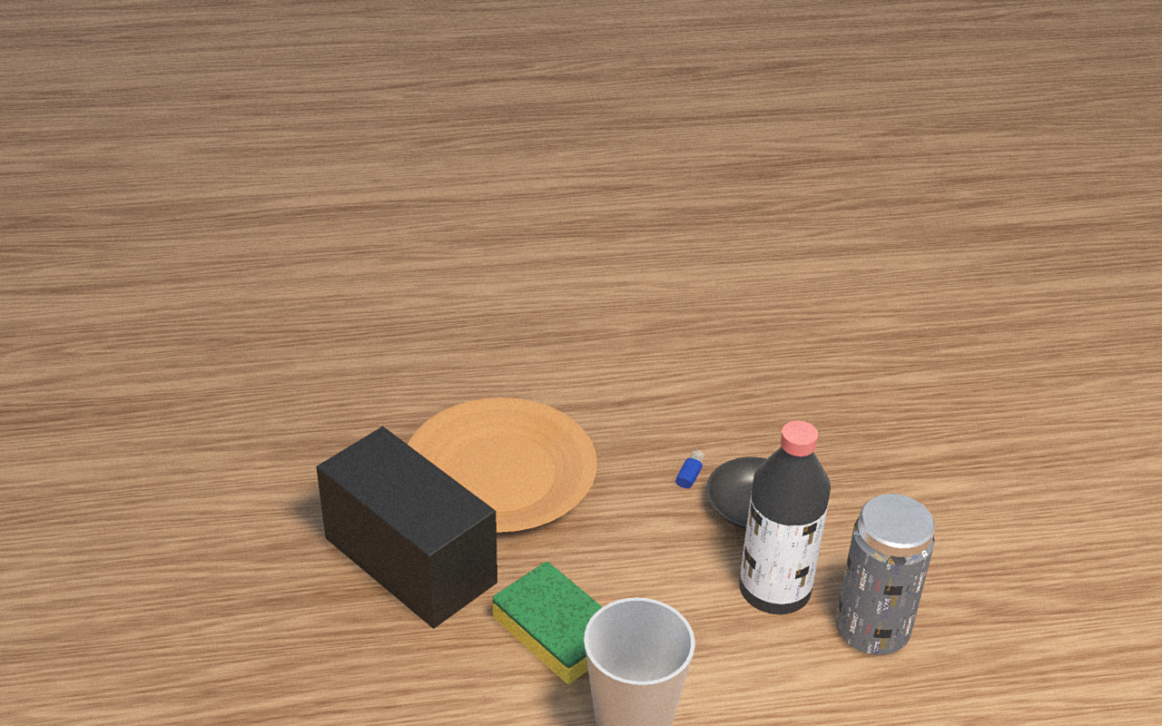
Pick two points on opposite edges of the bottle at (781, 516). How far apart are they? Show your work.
Actual span ≈ 6.4 cm
Edge pixels: (749, 510), (823, 524)
Span in pixels = √((823 - 749)² + (524 - 510)²) = 75 px
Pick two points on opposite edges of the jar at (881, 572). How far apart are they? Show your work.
Actual span ≈ 6.6 cm
Edge pixels: (846, 564), (923, 583)
Span in pixels = √((923 - 846)² + (583 - 564)²) = 79 px
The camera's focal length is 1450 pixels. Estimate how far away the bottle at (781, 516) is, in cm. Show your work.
Distance from the camera = focal length · actual span / span in pixels = 1450 · 6.4 / 75 = 123.7 cm
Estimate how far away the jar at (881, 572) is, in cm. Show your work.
Distance from the camera = focal length · actual span / span in pixels = 1450 · 6.6 / 79 = 121.1 cm
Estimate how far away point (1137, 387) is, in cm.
157.6
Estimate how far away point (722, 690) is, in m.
1.253
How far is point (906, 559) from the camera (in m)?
1.206
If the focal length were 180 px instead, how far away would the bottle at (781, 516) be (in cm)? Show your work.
Distance from the camera = focal length · actual span / span in pixels = 180 · 6.4 / 75 = 15.4 cm
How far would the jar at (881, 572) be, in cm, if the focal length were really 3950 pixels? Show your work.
Distance from the camera = focal length · actual span / span in pixels = 3950 · 6.6 / 79 = 330.0 cm
